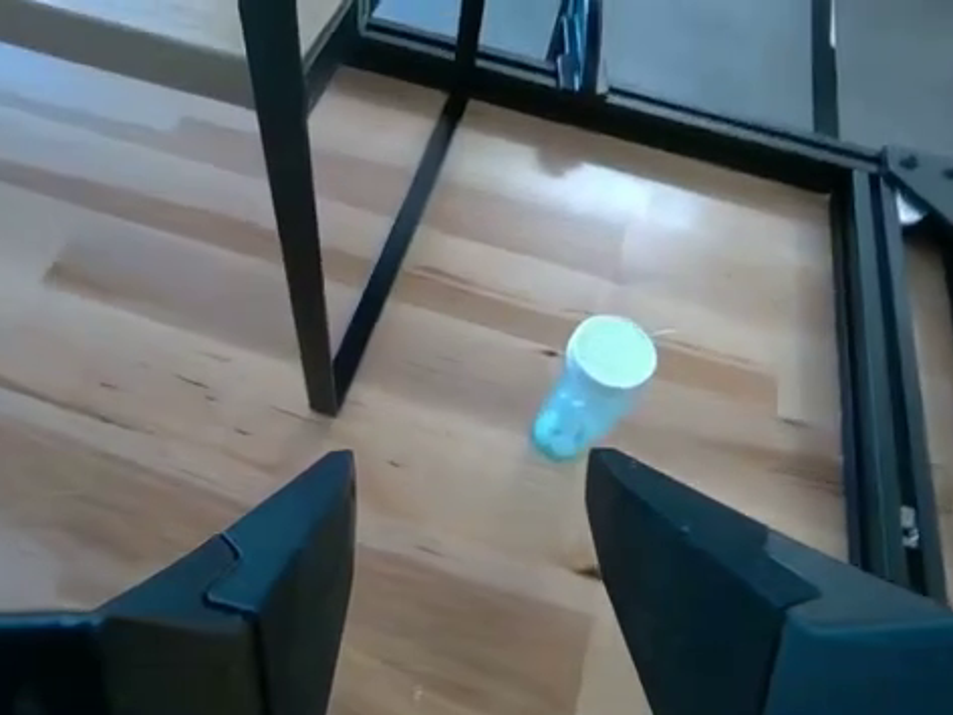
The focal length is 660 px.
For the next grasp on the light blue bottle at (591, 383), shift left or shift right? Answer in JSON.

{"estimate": "right"}

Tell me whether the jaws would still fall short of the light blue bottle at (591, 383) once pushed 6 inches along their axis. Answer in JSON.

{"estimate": false}

